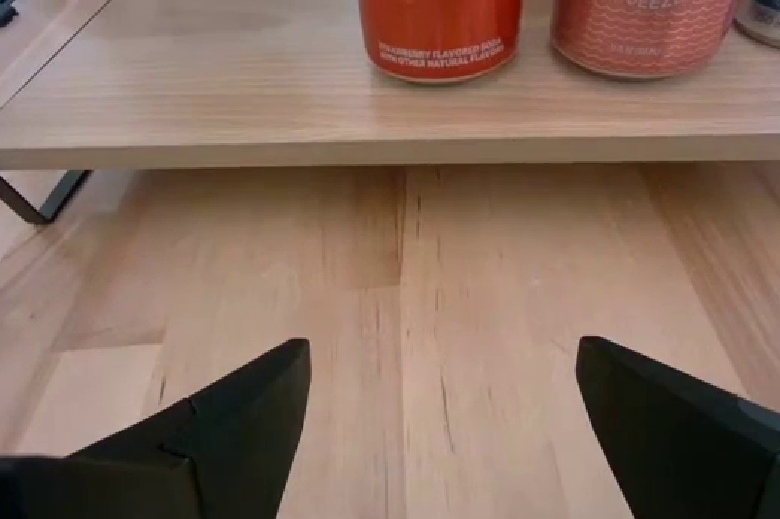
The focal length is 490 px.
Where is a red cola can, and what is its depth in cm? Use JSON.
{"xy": [627, 38], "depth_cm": 16.9}
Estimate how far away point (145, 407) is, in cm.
16.5
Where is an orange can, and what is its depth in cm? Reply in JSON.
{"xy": [434, 39], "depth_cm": 17.3}
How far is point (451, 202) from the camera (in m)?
0.216
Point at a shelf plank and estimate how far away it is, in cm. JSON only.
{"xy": [225, 82], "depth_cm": 21.6}
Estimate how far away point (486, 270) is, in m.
0.190
